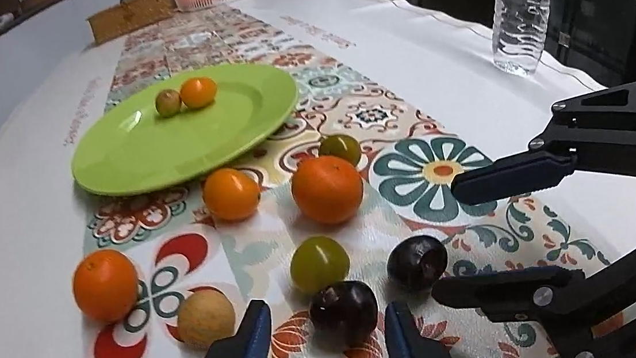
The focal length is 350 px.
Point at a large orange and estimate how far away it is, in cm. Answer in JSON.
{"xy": [328, 189], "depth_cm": 18.0}
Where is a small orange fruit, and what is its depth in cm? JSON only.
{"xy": [199, 92], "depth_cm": 30.3}
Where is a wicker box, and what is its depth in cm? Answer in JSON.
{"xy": [129, 16], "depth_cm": 75.8}
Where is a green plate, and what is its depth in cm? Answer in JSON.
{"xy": [141, 159], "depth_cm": 26.3}
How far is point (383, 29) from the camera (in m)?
0.477
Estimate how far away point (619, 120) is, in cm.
10.7
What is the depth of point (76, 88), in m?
0.494
